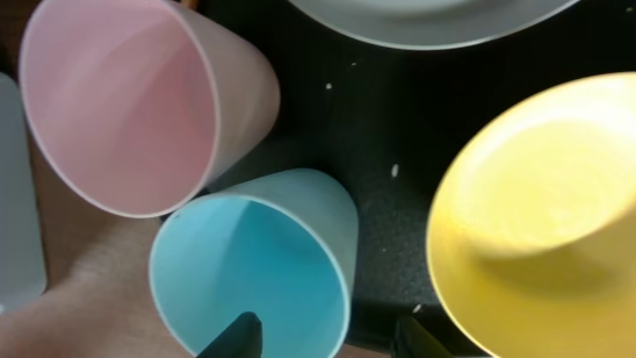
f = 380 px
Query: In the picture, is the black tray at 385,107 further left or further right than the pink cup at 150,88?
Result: right
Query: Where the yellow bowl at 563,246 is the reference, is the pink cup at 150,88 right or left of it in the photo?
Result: left
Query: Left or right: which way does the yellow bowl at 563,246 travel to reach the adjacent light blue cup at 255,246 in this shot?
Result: left
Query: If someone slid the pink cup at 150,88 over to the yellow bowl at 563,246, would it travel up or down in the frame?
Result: down
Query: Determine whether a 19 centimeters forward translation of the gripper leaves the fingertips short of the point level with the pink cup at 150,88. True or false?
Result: false
